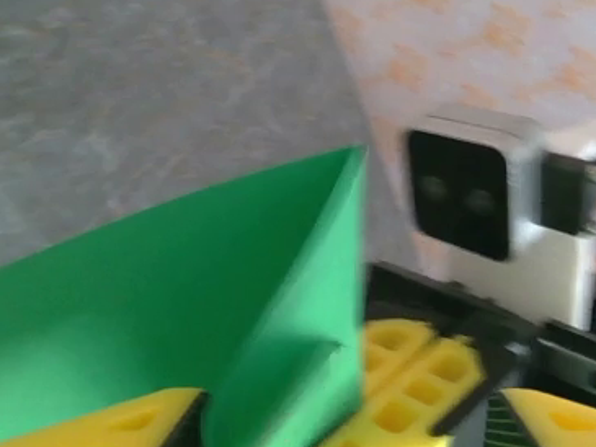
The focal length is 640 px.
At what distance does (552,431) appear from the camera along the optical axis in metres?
0.075

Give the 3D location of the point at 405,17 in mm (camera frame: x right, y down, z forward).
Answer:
(125, -238, 720)

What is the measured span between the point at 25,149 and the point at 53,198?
33 millimetres

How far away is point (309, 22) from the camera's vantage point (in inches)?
26.07

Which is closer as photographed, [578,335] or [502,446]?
[502,446]

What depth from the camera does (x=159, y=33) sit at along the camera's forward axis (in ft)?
1.612

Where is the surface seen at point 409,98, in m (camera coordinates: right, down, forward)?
(0.133, -0.149, 0.752)

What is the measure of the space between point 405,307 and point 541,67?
53.1cm

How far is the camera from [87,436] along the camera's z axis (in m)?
0.078

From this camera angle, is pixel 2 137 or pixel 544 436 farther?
pixel 2 137

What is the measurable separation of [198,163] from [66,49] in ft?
0.413

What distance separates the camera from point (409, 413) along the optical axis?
6.84 inches

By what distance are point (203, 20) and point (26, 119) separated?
7.69 inches

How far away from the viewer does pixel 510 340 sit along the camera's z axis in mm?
194

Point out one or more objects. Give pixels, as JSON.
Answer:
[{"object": "paper", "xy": [154, 309]}]

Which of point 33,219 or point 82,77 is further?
point 82,77

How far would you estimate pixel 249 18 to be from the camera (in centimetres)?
58.2

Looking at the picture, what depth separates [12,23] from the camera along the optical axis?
397 mm
